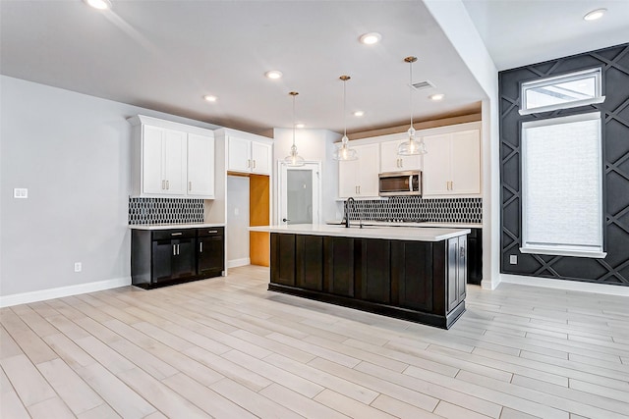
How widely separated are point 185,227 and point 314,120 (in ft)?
9.60

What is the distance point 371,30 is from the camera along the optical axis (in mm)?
3025

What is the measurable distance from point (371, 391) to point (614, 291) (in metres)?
4.28

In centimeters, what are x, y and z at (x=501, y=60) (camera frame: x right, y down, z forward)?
(270, -215, 486)

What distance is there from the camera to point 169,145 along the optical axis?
530 cm

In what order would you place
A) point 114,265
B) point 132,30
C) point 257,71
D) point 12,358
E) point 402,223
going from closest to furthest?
1. point 12,358
2. point 132,30
3. point 257,71
4. point 114,265
5. point 402,223

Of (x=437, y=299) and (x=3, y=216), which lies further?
(x=3, y=216)

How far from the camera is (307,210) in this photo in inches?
267

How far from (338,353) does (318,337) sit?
0.38 m

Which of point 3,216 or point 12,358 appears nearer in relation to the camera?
point 12,358

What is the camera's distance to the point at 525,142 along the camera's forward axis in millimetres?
5098

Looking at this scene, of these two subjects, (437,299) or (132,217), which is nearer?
(437,299)

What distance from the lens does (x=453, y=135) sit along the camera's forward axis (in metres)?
5.55

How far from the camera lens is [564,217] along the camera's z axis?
190 inches

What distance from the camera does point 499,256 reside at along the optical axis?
5.30 meters

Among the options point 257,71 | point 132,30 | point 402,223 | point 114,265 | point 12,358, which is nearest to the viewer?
point 12,358

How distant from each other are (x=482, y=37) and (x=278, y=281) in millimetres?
4072

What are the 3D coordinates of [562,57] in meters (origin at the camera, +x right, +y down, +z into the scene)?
(3.48, -2.14, 4.73)

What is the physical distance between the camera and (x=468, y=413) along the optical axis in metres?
1.86

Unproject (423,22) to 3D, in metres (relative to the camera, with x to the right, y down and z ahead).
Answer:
(0.92, -1.59, 2.85)

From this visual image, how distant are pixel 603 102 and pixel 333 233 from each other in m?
4.08

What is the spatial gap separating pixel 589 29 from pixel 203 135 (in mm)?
5535

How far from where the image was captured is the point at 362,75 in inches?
159
